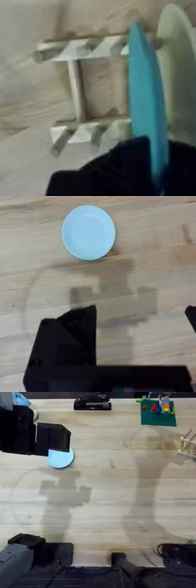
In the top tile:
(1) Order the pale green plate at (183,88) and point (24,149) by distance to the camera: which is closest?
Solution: the pale green plate at (183,88)
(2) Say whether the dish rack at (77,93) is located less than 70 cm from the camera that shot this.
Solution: yes
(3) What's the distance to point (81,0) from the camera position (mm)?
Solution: 319 mm
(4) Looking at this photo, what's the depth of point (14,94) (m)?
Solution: 0.334 m
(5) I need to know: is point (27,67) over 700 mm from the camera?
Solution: no
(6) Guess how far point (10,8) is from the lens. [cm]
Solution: 32.5 cm
